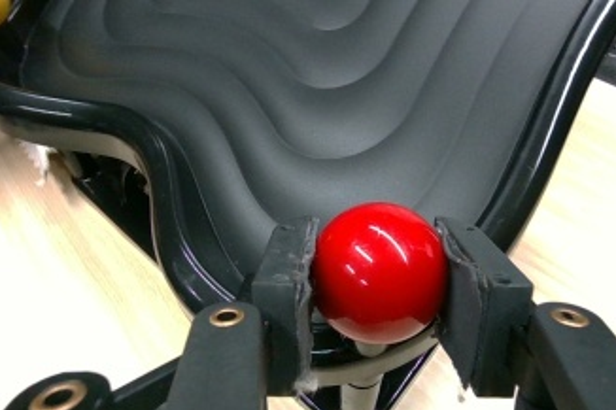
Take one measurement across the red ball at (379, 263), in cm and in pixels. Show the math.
Real size ≈ 3.2 cm
Endpoints: (379, 203), (379, 342)
Size in pixels = 342 - 203 = 139 px
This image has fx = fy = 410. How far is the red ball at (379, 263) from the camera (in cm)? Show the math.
Depth = focal length × real size / size in pixels = 410 × 3.2 / 139 = 9.4 cm
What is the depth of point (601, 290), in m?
0.249
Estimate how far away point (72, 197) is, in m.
0.296
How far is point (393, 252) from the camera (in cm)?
8.8
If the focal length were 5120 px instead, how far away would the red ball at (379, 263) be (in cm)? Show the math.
Depth = focal length × real size / size in pixels = 5120 × 3.2 / 139 = 117.9 cm
